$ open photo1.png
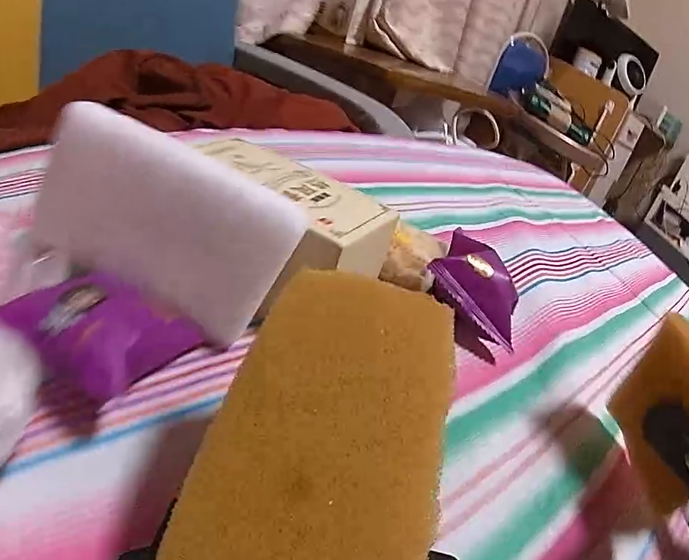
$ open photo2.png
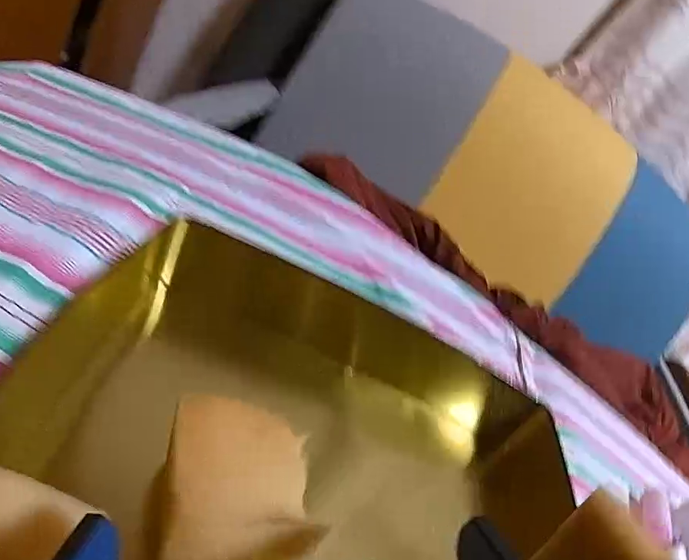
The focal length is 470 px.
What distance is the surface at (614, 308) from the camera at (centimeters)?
~102.4 cm.

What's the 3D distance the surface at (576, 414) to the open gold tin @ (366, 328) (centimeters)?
~30.6 cm.

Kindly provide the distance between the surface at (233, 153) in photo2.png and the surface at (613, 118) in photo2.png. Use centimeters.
~107.1 cm.

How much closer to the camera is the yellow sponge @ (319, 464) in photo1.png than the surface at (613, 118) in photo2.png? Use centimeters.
99.0 cm.

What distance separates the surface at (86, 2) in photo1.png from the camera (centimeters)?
~62.3 cm.

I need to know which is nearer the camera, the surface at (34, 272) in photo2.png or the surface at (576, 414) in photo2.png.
The surface at (34, 272) in photo2.png.

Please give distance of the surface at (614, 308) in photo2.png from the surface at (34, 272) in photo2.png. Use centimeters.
~115.6 cm.

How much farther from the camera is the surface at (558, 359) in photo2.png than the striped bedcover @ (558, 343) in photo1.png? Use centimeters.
28.2 cm.

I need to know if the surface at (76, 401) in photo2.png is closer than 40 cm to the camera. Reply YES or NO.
YES.

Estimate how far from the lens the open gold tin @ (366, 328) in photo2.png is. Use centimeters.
~29.2 cm.

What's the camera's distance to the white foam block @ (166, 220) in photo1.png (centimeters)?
~15.3 cm.

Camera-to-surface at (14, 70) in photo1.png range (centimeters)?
~59.2 cm.

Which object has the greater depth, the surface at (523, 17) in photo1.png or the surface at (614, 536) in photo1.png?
The surface at (523, 17) in photo1.png.

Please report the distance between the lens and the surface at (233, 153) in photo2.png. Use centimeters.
~50.6 cm.

